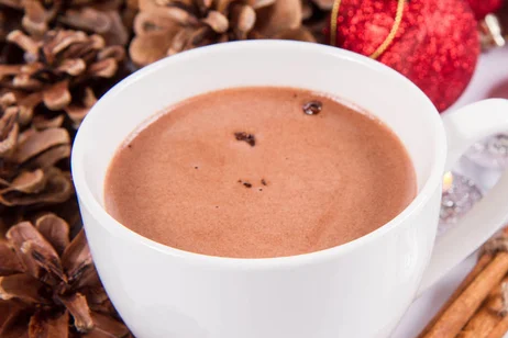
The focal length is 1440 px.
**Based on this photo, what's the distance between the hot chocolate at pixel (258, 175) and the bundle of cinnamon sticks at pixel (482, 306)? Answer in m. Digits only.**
0.083

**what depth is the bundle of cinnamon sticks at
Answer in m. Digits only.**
0.408

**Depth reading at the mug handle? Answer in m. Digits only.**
0.381

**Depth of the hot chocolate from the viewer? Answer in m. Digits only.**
0.366

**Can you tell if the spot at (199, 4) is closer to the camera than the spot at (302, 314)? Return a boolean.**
False

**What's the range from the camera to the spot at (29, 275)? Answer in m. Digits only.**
0.379

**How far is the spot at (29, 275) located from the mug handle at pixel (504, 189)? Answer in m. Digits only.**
0.127

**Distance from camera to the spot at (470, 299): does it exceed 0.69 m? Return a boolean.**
False

